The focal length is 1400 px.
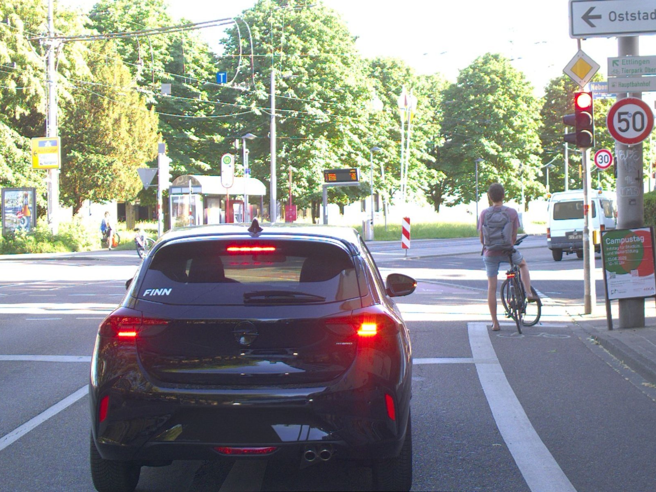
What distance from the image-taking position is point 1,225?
62186 mm

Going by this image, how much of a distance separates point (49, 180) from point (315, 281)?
5555 centimetres

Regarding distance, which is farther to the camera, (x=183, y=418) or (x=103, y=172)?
(x=103, y=172)

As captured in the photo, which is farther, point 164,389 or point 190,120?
point 190,120

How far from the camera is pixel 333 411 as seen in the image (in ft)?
22.8

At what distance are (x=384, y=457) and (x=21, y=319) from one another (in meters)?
13.4

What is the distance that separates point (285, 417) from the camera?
6.91m

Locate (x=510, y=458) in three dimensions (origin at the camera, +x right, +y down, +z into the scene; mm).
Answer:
(1132, 1310, 8726)

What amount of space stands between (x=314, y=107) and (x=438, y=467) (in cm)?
6531

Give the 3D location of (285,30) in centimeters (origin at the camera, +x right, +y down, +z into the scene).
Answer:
(-227, -1128, 7420)

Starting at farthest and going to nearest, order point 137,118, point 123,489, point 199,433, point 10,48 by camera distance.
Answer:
point 137,118, point 10,48, point 123,489, point 199,433

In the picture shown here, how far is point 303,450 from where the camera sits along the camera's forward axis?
22.6 feet

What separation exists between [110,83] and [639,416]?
55.3 m

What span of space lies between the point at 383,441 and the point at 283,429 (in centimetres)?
52

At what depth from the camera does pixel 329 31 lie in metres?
74.7

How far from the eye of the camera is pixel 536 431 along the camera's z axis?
9812mm

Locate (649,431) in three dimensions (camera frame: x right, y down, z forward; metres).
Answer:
(2.24, 1.29, 9.77)

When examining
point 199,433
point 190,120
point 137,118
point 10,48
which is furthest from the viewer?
point 190,120

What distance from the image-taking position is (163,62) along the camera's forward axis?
73602 mm

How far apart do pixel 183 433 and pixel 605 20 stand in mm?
11805

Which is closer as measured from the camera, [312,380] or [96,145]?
[312,380]

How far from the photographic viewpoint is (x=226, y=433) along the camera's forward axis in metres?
6.89

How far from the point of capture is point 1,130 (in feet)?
197
